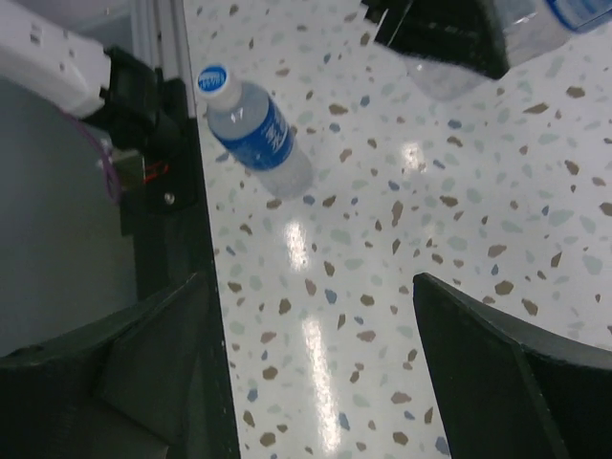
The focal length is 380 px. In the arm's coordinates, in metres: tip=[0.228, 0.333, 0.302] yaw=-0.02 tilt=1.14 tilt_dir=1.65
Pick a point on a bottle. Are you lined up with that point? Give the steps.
Bottle: at (247, 121)
Where the gripper would land if it went straight down: (367, 315)
Offset right in the picture ≈ -0.081 m
Offset up in the picture ≈ 0.150 m
Picture right, in the arm's axes = (cos(yaw), sin(yaw)) = (cos(-0.02), sin(-0.02)) = (1.000, -0.020)
Picture up, in the arm's axes = (-sin(yaw), cos(yaw)) = (0.020, 1.000)
Move = offset right × picture right + offset up × picture up = -0.081 × (1.000, -0.020) + 0.150 × (0.020, 1.000) = (-0.078, 0.152) m
New position = tip + move = (0.228, 0.333) + (-0.078, 0.152) = (0.150, 0.485) m
Length of the move = √((-0.078)² + 0.152²) = 0.171 m
Lined up (within 0.02 m)? 0.171 ≥ 0.02, so no
